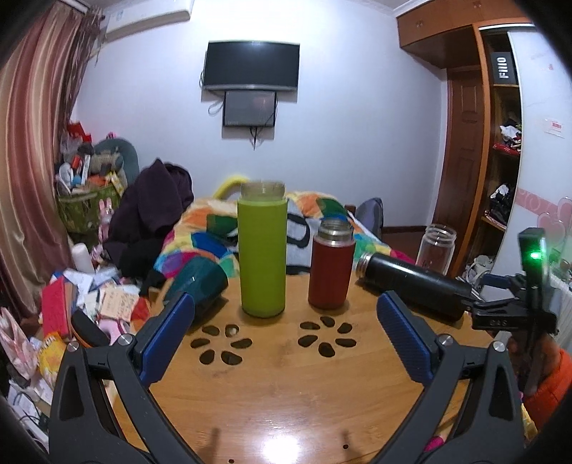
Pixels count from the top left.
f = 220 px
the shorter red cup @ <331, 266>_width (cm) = 5.7
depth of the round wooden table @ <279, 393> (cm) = 17.5
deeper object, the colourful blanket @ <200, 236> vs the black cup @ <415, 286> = colourful blanket
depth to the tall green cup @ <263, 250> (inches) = 10.1
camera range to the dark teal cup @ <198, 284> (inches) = 10.3
